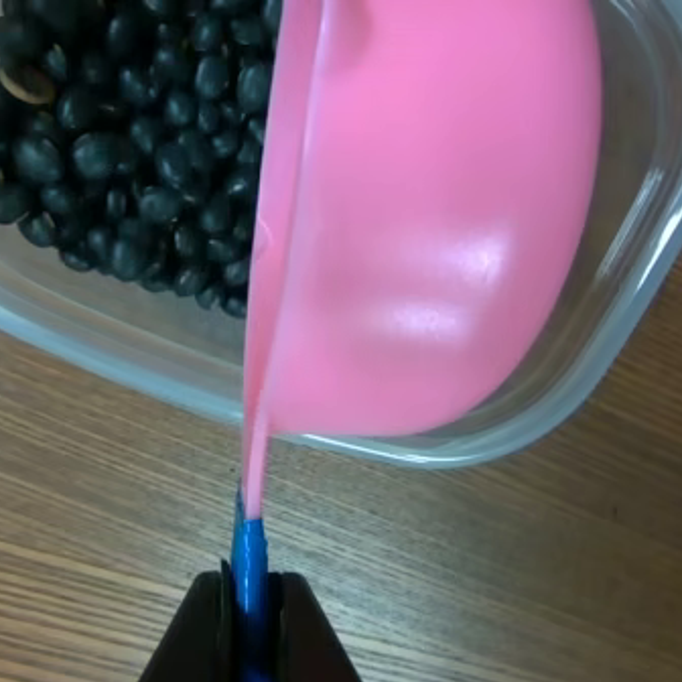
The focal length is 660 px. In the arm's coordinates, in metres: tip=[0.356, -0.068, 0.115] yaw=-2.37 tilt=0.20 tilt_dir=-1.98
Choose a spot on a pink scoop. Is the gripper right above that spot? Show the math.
Pink scoop: at (437, 98)
Going straight down, the gripper lands at: (181, 339)
Error right in the image ~ 0.025 m
Error up in the image ~ 0.069 m
Image right, in the arm's axes = (cos(yaw), sin(yaw)) = (cos(-2.37), sin(-2.37)) = (-0.717, -0.697)
Image up, in the arm's axes = (-sin(yaw), cos(yaw)) = (0.697, -0.717)
Move = error right * image right + error up * image up = 0.025 * (-0.717, -0.697) + 0.069 * (0.697, -0.717) = (0.030, -0.067) m
Target = tip + move = (0.356, -0.068) + (0.030, -0.067) = (0.386, -0.135) m
Distance to move = sqrt(0.030**2 + (-0.067)**2) = 0.073 m
Lined up (within 0.02 m)? 0.073 >= 0.02, so no
